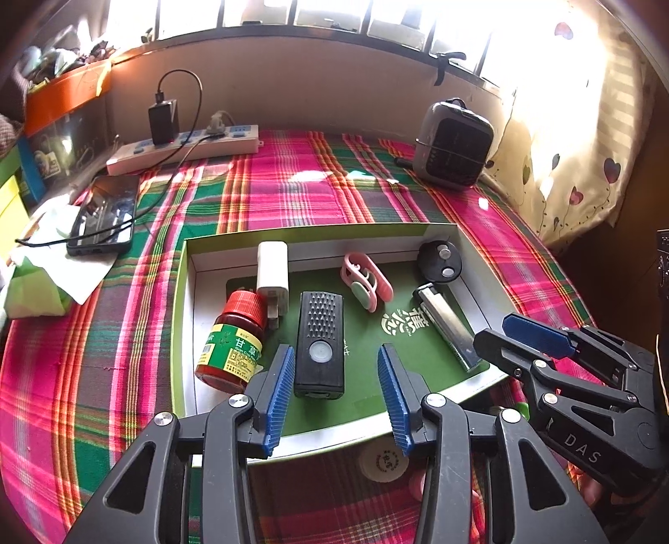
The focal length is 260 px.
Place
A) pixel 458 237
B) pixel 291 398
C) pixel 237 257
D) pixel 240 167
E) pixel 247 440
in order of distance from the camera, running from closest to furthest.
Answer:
pixel 247 440, pixel 291 398, pixel 237 257, pixel 458 237, pixel 240 167

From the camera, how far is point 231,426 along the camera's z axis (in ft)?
0.207

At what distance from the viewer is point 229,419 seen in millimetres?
66

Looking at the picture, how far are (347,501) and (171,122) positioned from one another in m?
0.468

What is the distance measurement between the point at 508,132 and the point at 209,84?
0.659 m

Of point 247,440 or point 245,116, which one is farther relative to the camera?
point 245,116

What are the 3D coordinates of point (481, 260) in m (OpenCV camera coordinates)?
(0.133, -0.012, 0.207)

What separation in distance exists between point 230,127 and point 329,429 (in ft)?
1.411

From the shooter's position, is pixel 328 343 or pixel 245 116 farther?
pixel 245 116

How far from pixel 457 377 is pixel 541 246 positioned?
340mm

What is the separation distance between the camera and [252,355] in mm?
128

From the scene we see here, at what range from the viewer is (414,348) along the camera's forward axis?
0.573 feet

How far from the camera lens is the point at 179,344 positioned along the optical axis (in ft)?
0.394

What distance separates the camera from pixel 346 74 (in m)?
0.398

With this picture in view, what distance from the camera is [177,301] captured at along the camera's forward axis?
0.428 feet

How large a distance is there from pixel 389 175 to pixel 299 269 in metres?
0.243

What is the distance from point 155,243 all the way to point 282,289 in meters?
0.148

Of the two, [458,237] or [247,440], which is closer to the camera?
[247,440]

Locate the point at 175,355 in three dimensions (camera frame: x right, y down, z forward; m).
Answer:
(-0.082, 0.042, 0.110)

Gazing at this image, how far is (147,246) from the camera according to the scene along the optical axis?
0.640 ft

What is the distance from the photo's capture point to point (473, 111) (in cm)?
46.4

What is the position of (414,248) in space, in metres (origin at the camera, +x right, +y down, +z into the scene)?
(0.073, -0.022, 0.231)

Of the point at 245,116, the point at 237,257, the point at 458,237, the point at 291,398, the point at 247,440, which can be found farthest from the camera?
the point at 245,116
